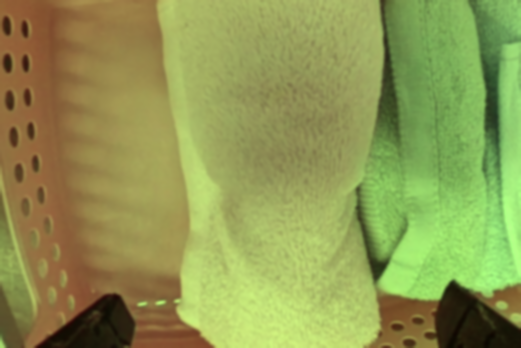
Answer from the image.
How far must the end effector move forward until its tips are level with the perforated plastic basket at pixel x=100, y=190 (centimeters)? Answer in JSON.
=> {"answer_cm": 7.7}
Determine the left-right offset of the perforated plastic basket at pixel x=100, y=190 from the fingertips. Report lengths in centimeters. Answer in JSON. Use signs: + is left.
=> {"left_cm": 9.1}
